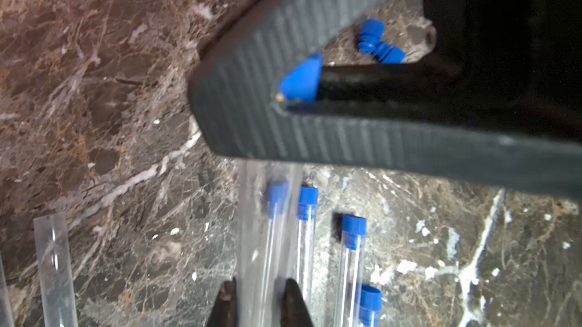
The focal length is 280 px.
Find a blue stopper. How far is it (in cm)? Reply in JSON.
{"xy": [308, 197], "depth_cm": 17.8}
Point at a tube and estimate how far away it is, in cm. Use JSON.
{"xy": [48, 225], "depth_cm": 16.4}
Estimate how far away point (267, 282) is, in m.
0.086
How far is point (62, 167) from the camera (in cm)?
16.9
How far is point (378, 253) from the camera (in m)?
0.198
